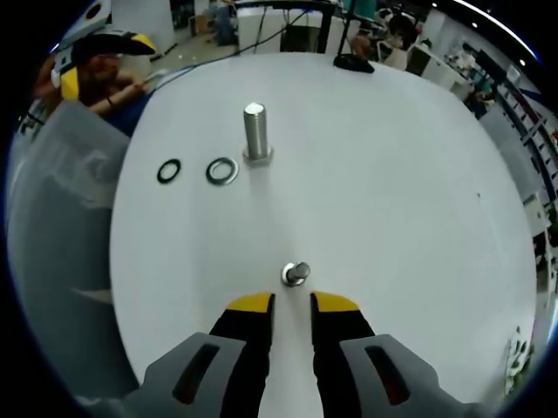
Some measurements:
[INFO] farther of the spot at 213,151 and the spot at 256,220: The spot at 213,151.
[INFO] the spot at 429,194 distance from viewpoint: 19.1 cm.
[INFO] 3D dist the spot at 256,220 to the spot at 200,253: 6.1 cm.
